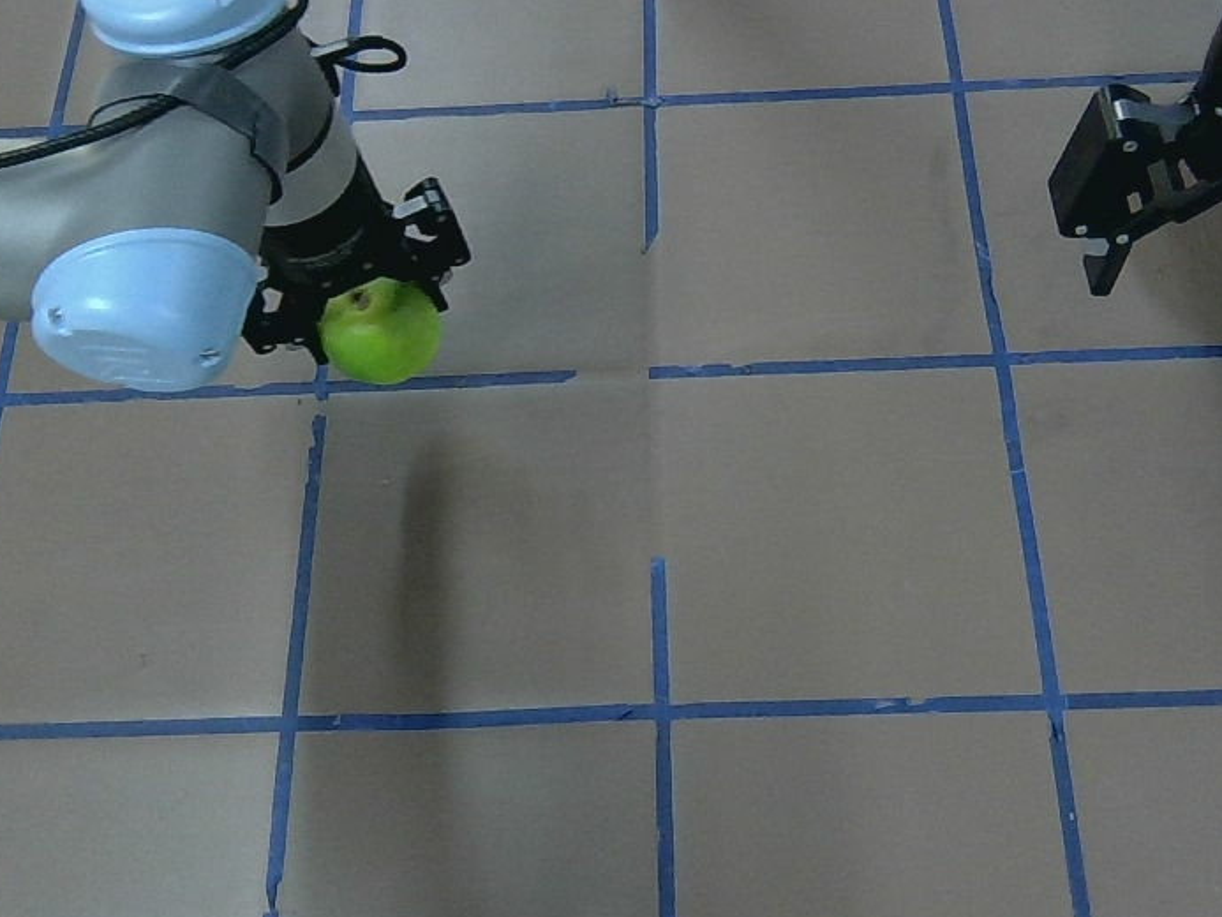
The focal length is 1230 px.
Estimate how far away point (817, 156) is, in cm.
95.1
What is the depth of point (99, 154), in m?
0.476
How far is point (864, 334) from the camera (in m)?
0.886
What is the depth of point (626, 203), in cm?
94.0
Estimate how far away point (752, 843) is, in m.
0.748
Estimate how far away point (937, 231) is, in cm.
91.5
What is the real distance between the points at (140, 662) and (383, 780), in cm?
18.6
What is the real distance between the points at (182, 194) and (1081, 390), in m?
0.624
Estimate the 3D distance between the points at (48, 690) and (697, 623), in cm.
42.8
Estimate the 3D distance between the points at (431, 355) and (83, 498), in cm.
26.3
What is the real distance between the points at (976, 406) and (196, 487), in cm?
55.0
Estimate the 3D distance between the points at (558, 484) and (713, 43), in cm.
39.4
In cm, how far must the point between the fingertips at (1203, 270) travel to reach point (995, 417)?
33.0
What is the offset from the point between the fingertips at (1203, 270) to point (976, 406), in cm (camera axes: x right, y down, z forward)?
-0.7, 6.3, 32.5
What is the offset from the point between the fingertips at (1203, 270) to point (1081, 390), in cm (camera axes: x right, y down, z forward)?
6.7, 5.2, 32.5
